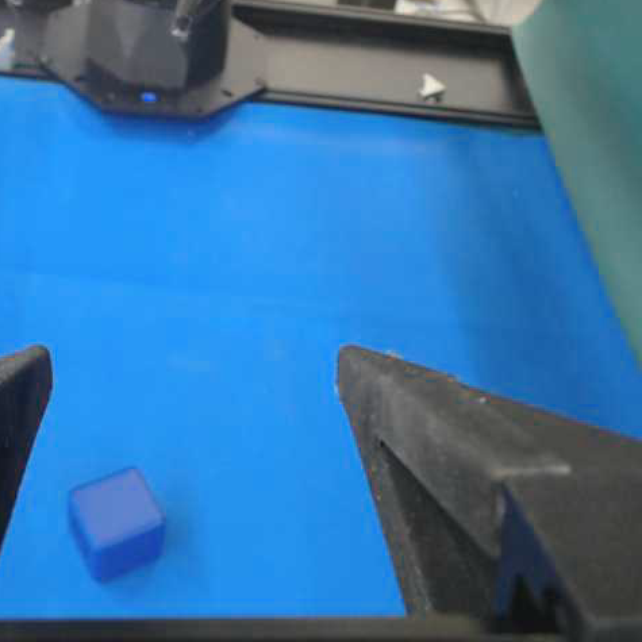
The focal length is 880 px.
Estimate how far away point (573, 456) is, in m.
0.093
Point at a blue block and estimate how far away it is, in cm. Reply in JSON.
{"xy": [116, 522], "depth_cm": 44.6}
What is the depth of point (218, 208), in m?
0.681
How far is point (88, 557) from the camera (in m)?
0.456
